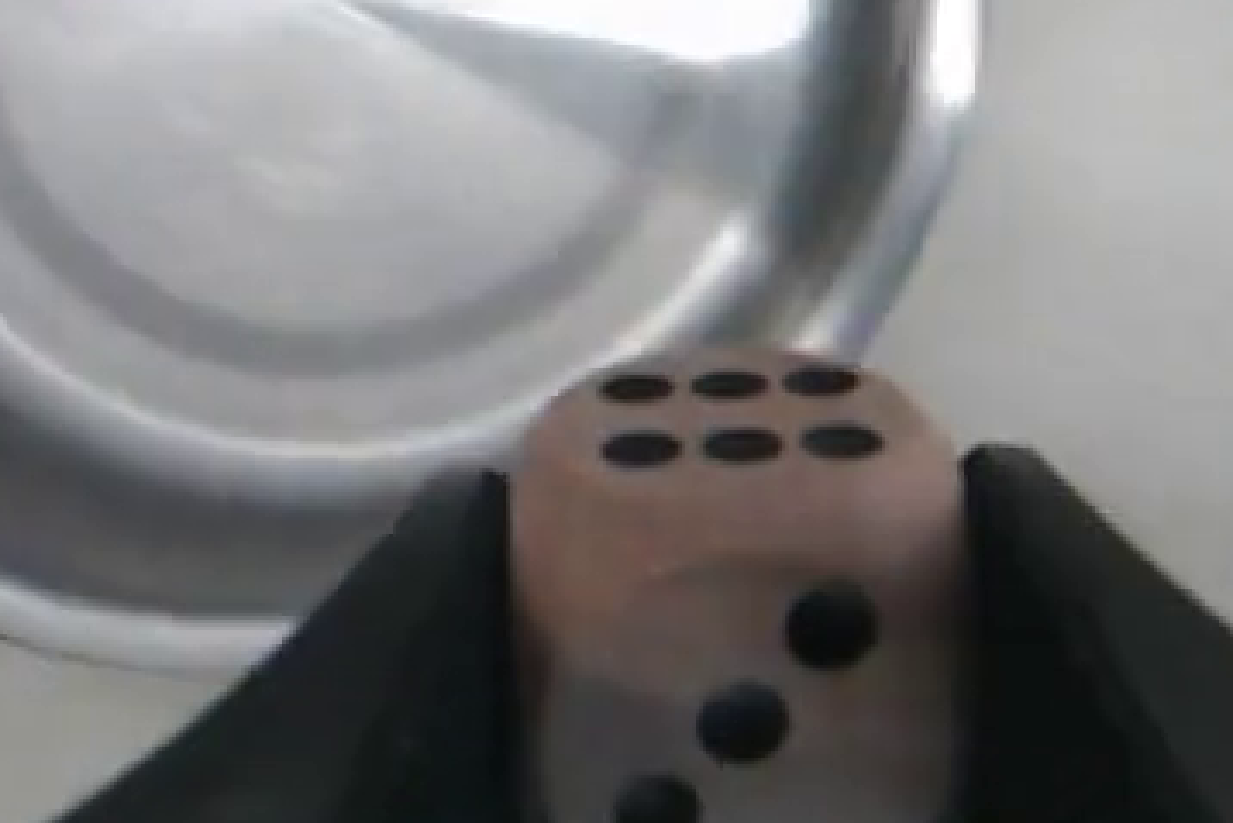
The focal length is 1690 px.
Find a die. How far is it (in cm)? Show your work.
Position in the image: (731, 518)
Endpoints: (518, 638), (962, 638)
Span in the image = 962 - 518 = 444 px
Real span: about 2.7 cm
Distance = focal length * real span / span in the image = 1690 * 2.7 / 444 = 10.3 cm
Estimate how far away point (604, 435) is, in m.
0.112
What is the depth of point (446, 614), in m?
0.094
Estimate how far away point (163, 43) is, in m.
0.252
